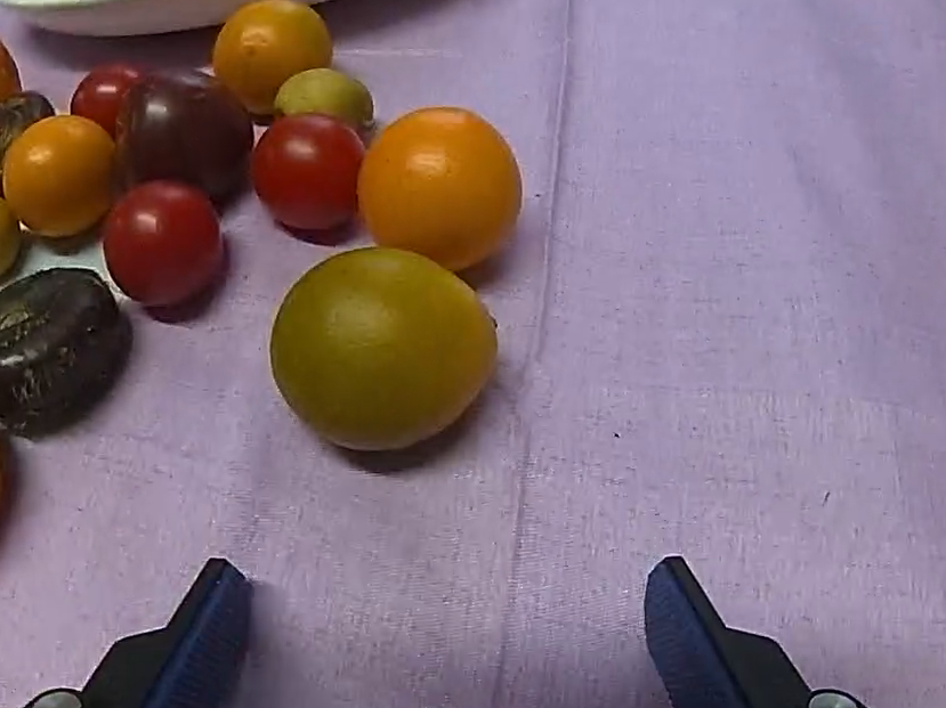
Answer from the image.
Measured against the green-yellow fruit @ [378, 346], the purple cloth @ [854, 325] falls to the right in the image.
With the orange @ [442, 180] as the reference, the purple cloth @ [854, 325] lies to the right in the picture.
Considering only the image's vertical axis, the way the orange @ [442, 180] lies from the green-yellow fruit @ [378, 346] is up.
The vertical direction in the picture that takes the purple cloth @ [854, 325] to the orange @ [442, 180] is up.
